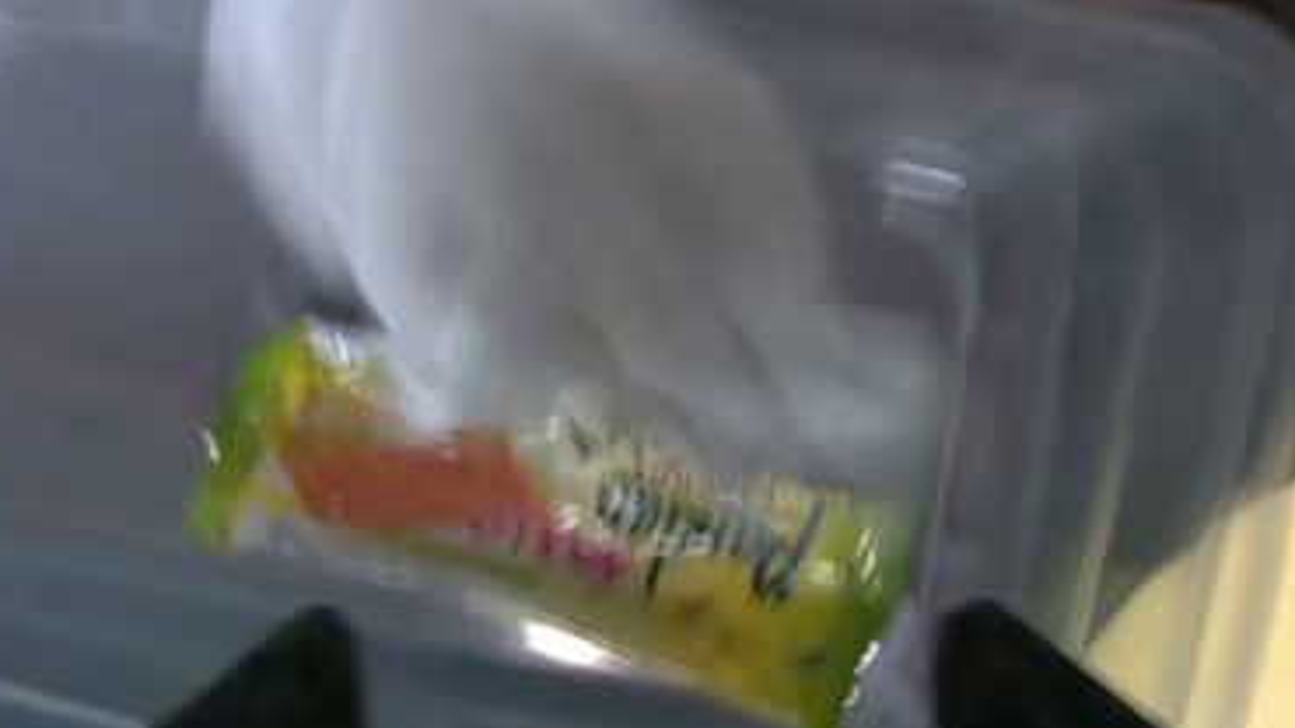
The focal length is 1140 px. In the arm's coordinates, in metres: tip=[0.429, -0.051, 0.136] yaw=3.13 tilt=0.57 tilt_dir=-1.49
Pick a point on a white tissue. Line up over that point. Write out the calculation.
White tissue: pixel (526, 169)
Going straight down, the gripper lands at: (669, 511)
Gap right in the image ≈ -0.030 m
Gap up in the image ≈ 0.066 m
Image right, in the arm's axes = (cos(yaw), sin(yaw)) = (cos(3.13), sin(3.13)) = (-1.000, 0.012)
Image up, in the arm's axes = (-sin(yaw), cos(yaw)) = (-0.012, -1.000)
Move = gap right · image right + gap up · image up = -0.030 · (-1.000, 0.012) + 0.066 · (-0.012, -1.000) = (0.029, -0.066) m
Target = tip + move = (0.429, -0.051) + (0.029, -0.066) = (0.458, -0.117) m
Distance to move = √(0.029² + (-0.066)²) = 0.072 m
Lined up already (within 0.02 m)? 0.072 ≥ 0.02, so no
